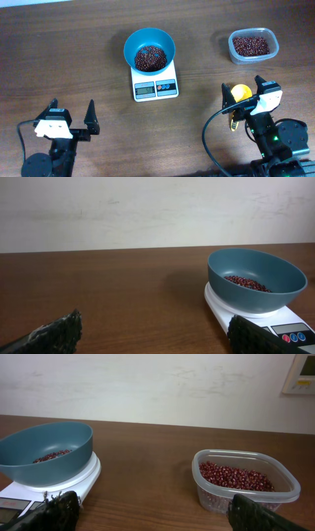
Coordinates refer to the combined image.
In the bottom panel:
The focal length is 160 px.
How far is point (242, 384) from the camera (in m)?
0.522
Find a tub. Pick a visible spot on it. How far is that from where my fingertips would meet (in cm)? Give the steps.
Where the fingertips would meet: at (155, 500), depth ≈ 9.5 cm
Tub: at (216, 496), depth ≈ 24.9 cm
Ahead = object depth − fingertip depth = 24.9 − 9.5 = 15.4 cm
Right of the fingertips ≈ 9.5 cm
Down from the fingertips ≈ 5.1 cm
Straight-line distance = √(ahead² + right² + down²) = √(15.4² + 9.5² + 5.1²) = 18.8 cm
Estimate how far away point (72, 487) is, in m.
0.298
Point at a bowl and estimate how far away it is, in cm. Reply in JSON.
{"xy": [44, 469], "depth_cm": 24.5}
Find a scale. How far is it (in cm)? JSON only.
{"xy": [74, 484], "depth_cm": 29.9}
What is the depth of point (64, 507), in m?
0.080
